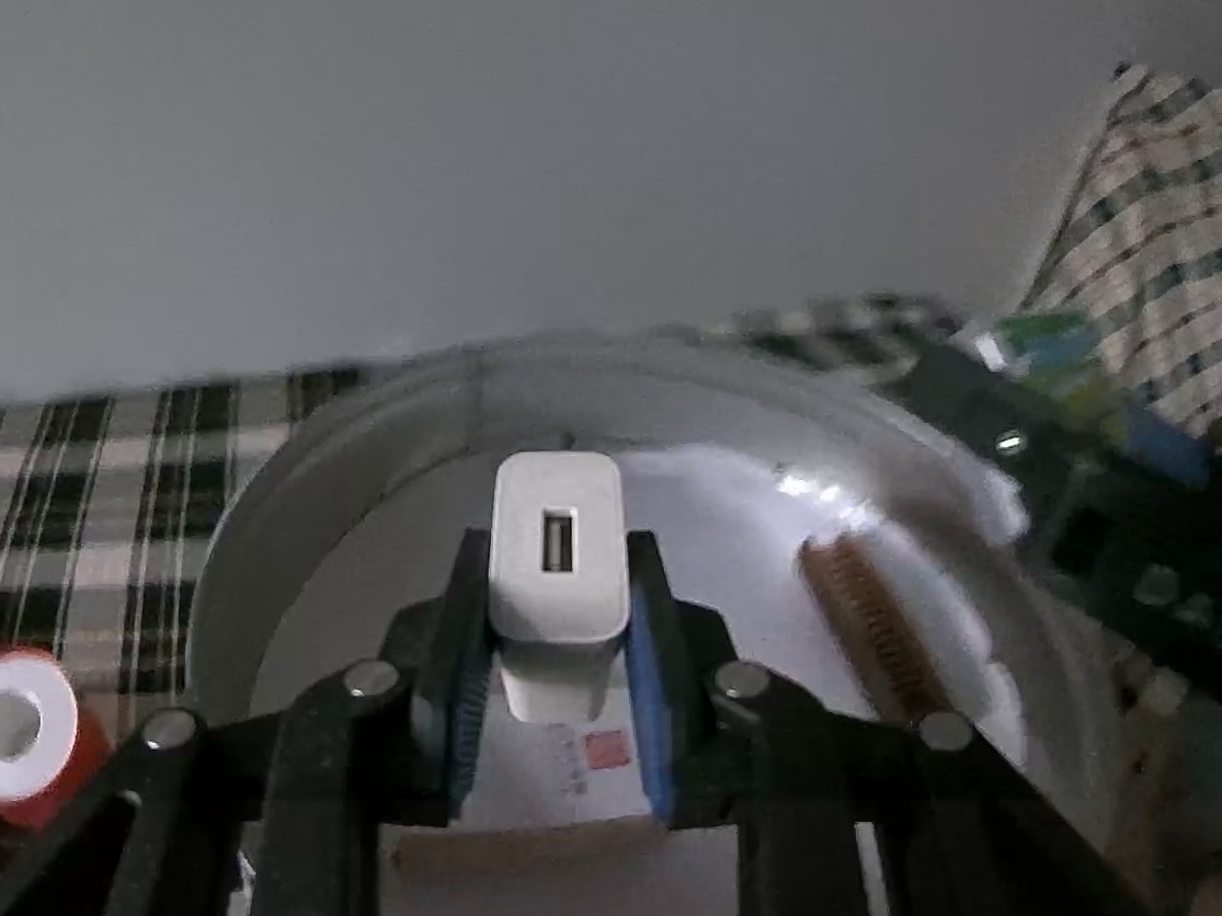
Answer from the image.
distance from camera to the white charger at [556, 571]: 11 centimeters
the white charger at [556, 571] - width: 2 centimeters
